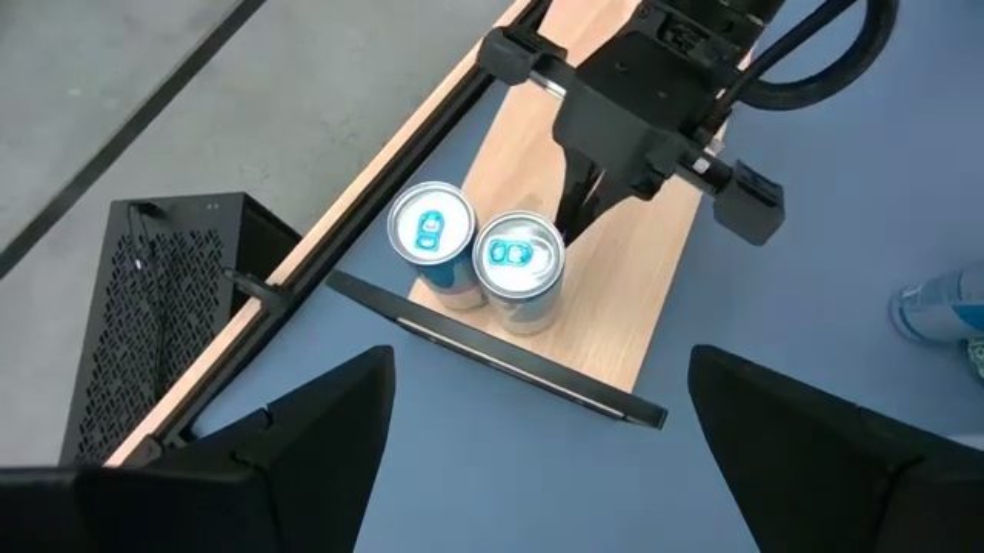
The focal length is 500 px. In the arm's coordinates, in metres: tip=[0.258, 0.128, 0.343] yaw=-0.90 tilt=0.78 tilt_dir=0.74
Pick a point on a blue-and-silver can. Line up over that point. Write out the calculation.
Blue-and-silver can: at (938, 306)
Where the gripper would land: (537, 470)
Error right in the image ≈ 0.310 m
Error up in the image ≈ 0.110 m
Image right, in the arm's axes = (cos(yaw), sin(yaw)) = (cos(-0.90), sin(-0.90)) = (0.622, -0.783)
Image up, in the arm's axes = (-sin(yaw), cos(yaw)) = (0.783, 0.622)
Move = error right × image right + error up × image up = 0.310 × (0.622, -0.783) + 0.110 × (0.783, 0.622) = (0.279, -0.174) m
New position = tip + move = (0.258, 0.128) + (0.279, -0.174) = (0.537, -0.046) m
Distance to move = √(0.279² + (-0.174)²) = 0.329 m
Already lined up (within 0.02 m)? 0.329 ≥ 0.02, so no
